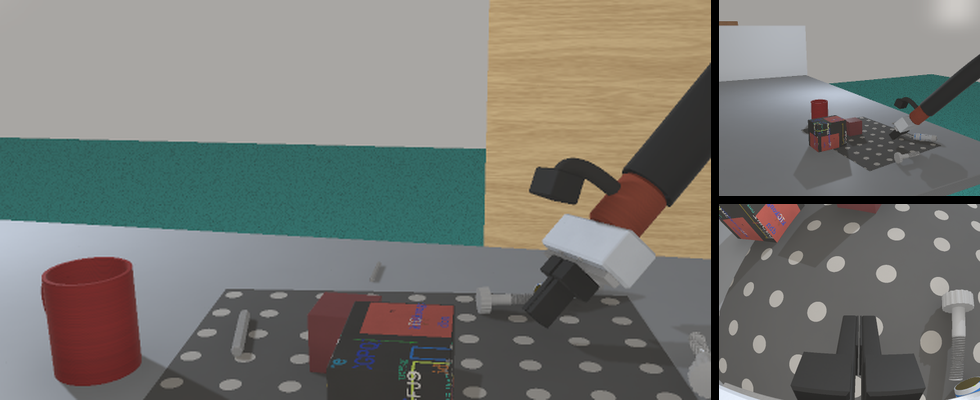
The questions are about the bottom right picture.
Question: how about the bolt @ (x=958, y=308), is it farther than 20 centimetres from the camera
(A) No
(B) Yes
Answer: (A)

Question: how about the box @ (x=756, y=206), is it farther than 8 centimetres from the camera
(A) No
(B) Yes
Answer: (B)

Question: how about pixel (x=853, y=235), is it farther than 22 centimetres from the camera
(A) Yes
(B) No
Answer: (B)

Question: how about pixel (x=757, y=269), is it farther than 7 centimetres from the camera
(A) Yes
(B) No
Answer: (A)

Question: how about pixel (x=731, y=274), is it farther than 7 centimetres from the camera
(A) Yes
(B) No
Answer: (A)

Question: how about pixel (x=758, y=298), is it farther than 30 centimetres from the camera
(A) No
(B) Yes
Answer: (A)

